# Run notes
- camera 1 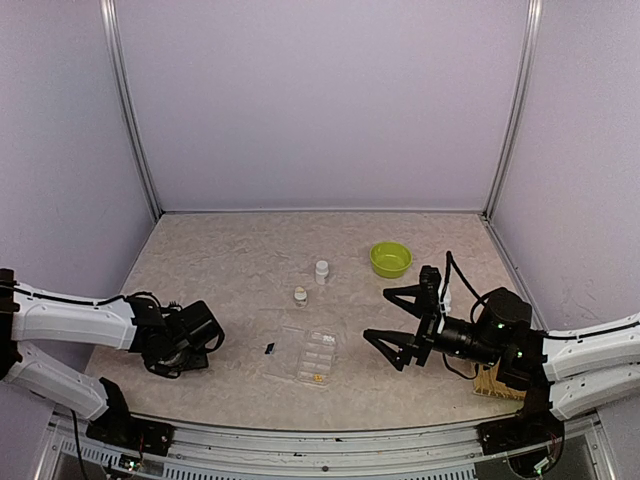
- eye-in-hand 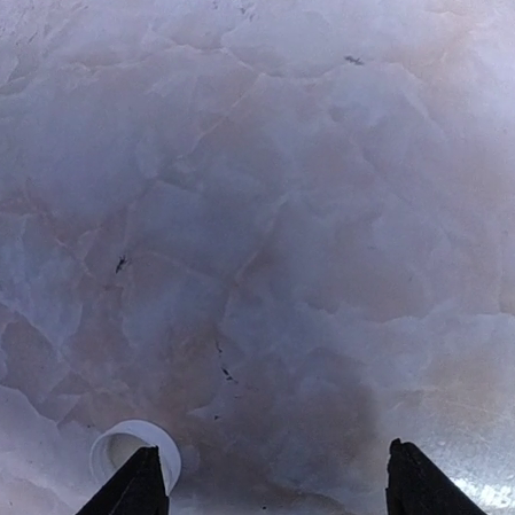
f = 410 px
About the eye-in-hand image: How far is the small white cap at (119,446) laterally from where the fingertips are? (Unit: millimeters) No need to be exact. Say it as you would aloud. Forty-eight millimetres left
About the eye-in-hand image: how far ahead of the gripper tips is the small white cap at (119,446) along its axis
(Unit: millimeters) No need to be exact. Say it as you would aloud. Fourteen millimetres
